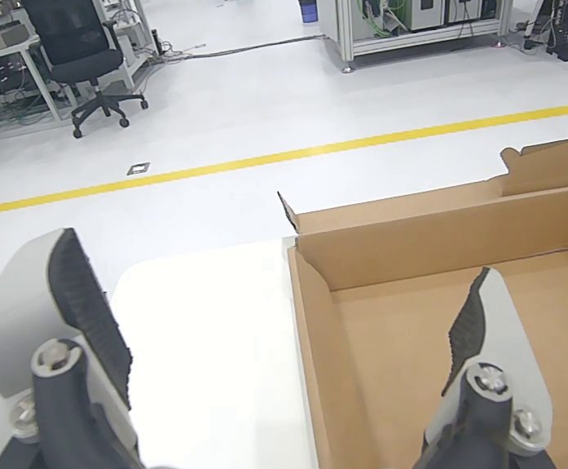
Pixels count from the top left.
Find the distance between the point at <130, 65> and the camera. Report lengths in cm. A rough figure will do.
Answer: 348 centimetres
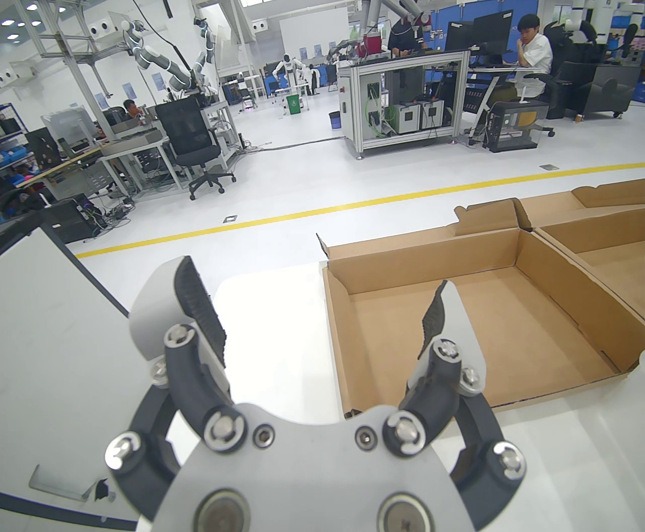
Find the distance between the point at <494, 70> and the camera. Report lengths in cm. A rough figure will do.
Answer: 221 centimetres
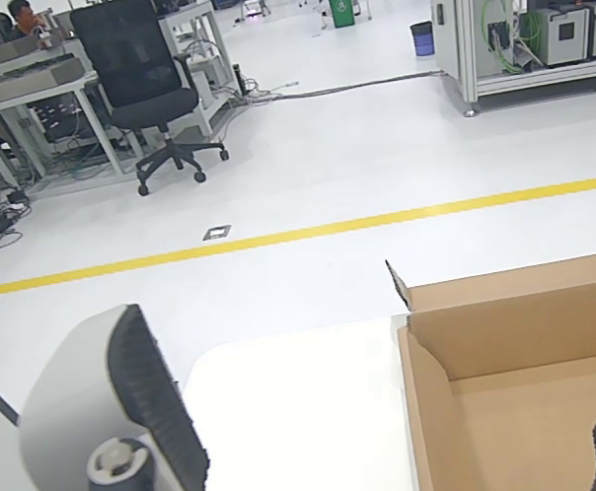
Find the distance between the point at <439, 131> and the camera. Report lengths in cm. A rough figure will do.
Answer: 283 centimetres
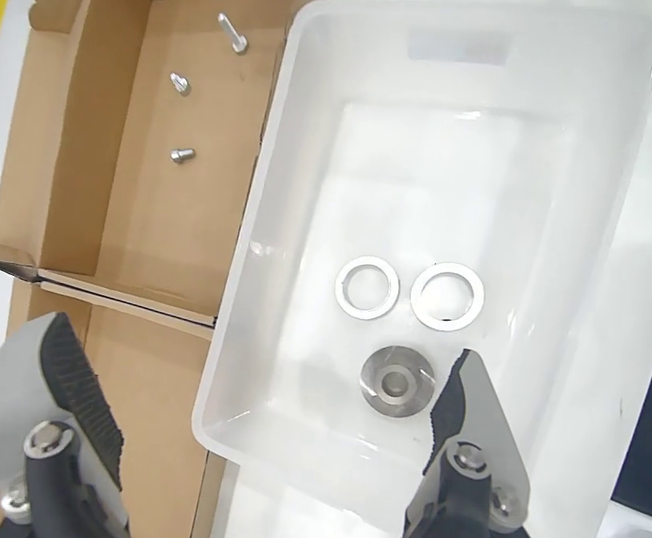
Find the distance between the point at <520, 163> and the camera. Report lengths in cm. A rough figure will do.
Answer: 31 centimetres
